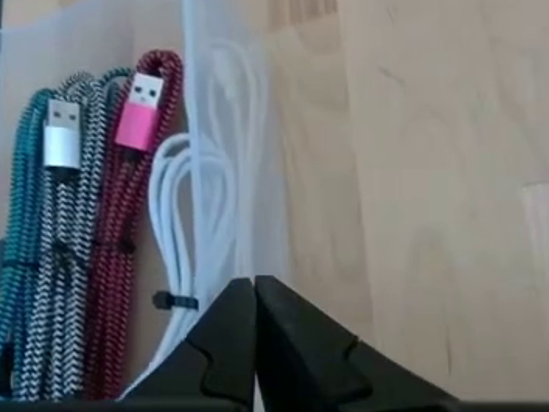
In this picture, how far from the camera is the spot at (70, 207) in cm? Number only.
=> 18.0
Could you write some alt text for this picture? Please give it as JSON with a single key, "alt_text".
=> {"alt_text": "Black gripper jaws in front of bundled braided and white cables on a light wooden surface."}
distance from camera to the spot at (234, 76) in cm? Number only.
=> 18.2
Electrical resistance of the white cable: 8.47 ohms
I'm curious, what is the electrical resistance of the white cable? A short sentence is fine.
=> The white cable's electrical resistance is 8.47 ohms.
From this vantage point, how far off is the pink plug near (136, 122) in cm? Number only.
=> 18.5
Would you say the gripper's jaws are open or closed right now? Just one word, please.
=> Closed
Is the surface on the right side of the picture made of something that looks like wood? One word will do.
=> Yes
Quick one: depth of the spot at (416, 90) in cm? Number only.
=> 18.0
